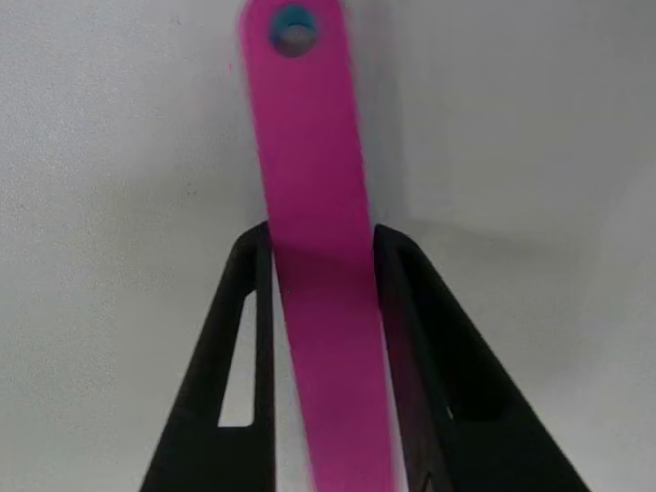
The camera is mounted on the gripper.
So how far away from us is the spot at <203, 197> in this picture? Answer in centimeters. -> Approximately 12.4 cm.
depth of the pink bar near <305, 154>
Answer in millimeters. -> Approximately 109 mm.
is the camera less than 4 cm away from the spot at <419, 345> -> Nope.
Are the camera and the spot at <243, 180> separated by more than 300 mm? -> Nope.
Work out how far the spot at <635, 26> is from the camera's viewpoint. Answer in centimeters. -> Approximately 12.1 cm.
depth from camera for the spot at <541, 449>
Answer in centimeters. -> Approximately 7.5 cm.
